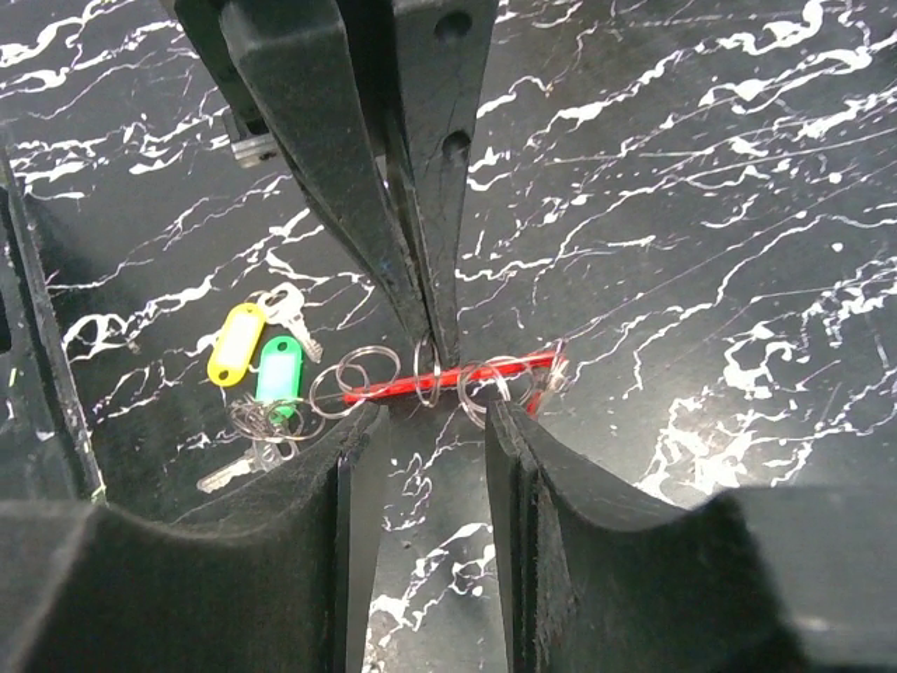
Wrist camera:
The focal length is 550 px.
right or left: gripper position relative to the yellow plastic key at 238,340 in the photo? right
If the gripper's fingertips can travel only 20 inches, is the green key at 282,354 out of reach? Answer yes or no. No.
